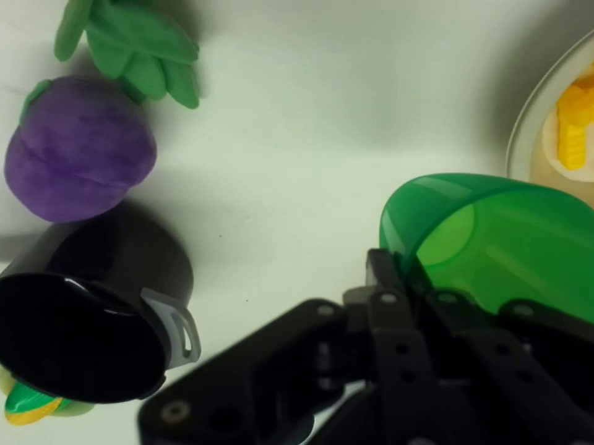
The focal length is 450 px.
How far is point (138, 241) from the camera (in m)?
0.290
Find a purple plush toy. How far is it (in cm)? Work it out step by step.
Pixel: (80, 156)
Endpoints: (21, 201), (126, 96)
Apparent size = √((126 − 21)² + (201 − 96)²) = 148 px
Actual size ≈ 7.9 cm
Depth = focal length × actual size / apparent size = 450 × 7.9 / 148 = 24.0 cm
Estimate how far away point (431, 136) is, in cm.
28.6
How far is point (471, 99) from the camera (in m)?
0.272
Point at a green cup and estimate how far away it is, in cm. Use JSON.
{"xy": [509, 241], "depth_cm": 20.0}
